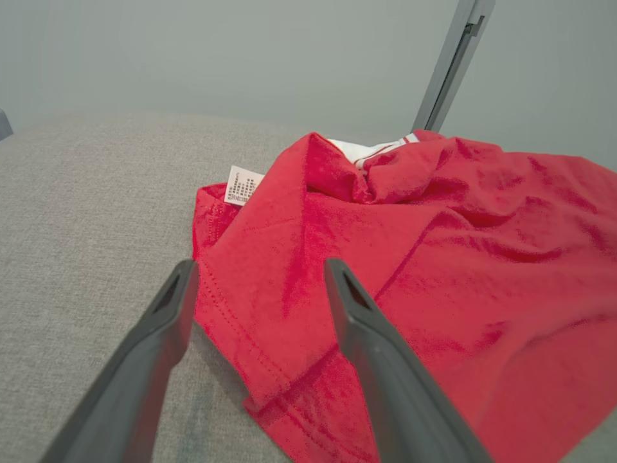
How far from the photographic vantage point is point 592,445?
157 millimetres

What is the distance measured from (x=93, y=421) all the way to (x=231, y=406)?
97mm

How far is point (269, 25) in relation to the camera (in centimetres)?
56.7

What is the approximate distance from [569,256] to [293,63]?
55.3cm

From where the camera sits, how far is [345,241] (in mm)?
201

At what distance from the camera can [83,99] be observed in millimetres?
607

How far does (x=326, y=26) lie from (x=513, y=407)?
0.626 m

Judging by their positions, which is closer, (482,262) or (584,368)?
(584,368)

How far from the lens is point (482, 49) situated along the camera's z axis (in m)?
0.639

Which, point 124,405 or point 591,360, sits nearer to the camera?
point 124,405

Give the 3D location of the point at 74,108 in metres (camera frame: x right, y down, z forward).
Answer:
(-0.501, -0.265, 0.613)

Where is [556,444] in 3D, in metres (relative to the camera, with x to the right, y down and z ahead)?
(0.111, 0.095, 0.151)

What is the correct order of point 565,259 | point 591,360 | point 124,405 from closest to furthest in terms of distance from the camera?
1. point 124,405
2. point 591,360
3. point 565,259

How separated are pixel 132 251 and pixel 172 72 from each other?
0.549 m

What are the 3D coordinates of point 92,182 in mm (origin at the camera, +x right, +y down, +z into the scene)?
(-177, -40, 241)

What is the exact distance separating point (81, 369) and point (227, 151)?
0.744 ft

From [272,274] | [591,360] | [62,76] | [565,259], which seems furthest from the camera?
[62,76]

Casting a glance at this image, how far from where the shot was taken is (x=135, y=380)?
2.39 inches

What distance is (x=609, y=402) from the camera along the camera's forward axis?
0.170 m

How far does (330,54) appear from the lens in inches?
24.08

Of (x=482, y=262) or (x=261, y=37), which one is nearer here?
(x=482, y=262)

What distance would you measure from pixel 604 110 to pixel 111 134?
0.948 m

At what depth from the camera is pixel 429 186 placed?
0.804 feet
